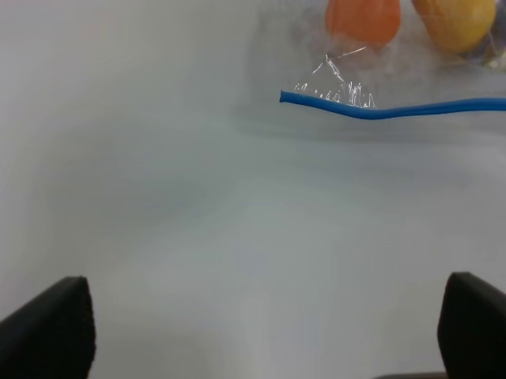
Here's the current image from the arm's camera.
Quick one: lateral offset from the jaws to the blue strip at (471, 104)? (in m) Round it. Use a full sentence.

To be in line with the blue strip at (471, 104), the fingertips should slide 0.21 metres right.

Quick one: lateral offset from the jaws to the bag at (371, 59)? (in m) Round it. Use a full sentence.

To be in line with the bag at (371, 59), the fingertips should slide 0.12 metres right.

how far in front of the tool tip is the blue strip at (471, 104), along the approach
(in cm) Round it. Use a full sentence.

The approach depth from the fingertips to the blue strip at (471, 104) is about 37 centimetres.

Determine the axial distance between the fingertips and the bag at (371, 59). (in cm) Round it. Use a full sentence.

Along the gripper's pointing direction, the bag at (371, 59) lies ahead of the fingertips by 43 centimetres.

